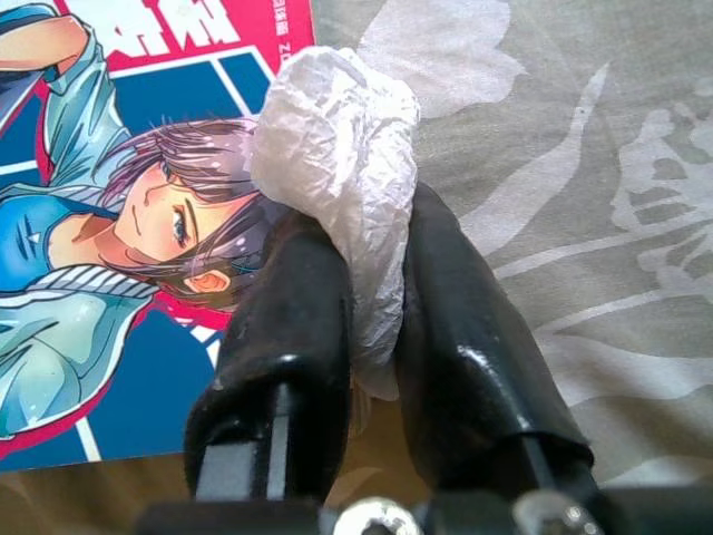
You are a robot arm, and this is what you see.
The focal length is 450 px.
how far between the crumpled white plastic wad at [335, 123] and the spot at [689, 165]
Answer: Approximately 10.0 cm.
What's the camera's distance to the spot at [17, 130]?
Answer: Approximately 11.3 cm.
Camera-to-crumpled white plastic wad at [335, 123] range?
Answer: Approximately 7.0 cm.
